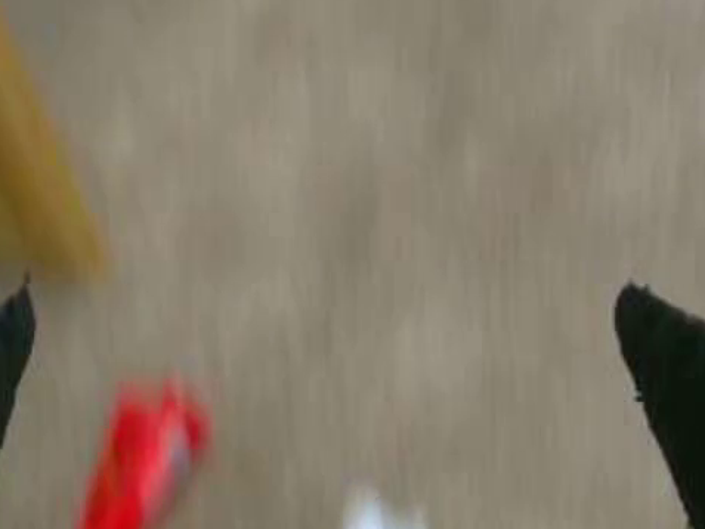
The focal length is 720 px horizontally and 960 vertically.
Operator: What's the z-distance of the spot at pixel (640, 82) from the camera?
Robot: 67.9 centimeters
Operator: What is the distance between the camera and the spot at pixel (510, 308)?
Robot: 56.7 centimeters
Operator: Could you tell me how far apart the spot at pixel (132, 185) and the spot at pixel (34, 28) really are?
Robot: 39.9 centimeters
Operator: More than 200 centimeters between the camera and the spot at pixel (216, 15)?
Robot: no
